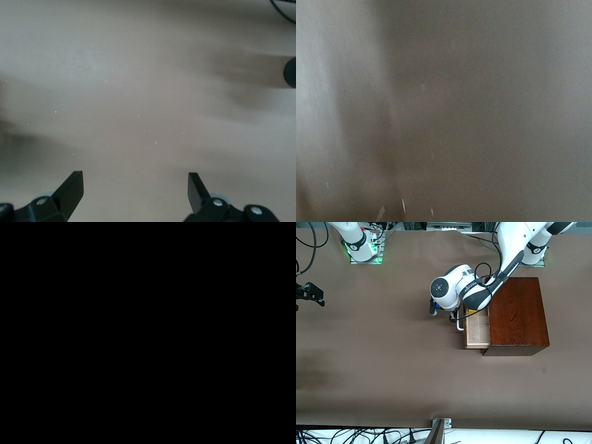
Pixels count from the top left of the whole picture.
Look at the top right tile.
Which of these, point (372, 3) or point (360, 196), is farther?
point (360, 196)

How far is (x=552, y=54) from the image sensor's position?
0.25 meters

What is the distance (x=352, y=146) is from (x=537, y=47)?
0.17 m

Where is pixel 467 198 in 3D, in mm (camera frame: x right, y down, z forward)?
(21, 77, 263)

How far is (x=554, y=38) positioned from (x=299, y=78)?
194mm

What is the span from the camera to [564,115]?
26.5 cm

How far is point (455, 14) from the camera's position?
22.7 cm

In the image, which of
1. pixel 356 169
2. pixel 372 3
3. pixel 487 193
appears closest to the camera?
pixel 372 3

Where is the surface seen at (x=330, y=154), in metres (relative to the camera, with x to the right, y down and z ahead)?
(-0.085, 0.032, 0.229)

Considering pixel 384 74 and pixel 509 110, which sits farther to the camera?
pixel 509 110

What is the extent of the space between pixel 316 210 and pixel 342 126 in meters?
0.07

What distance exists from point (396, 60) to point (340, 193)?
0.370 ft

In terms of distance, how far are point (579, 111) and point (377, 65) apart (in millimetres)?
177

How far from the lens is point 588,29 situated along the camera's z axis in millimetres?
252

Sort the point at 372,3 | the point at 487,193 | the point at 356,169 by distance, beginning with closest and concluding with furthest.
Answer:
1. the point at 372,3
2. the point at 356,169
3. the point at 487,193

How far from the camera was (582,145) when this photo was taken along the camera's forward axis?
0.906 ft

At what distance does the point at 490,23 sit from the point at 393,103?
0.309ft

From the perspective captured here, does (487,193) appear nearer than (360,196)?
No

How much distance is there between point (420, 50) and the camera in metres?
0.23

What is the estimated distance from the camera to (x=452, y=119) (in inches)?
9.61

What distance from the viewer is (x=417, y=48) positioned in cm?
22.6

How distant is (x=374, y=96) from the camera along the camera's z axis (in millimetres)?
227

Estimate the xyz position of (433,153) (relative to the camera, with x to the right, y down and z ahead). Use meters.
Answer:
(-0.008, 0.034, 0.247)
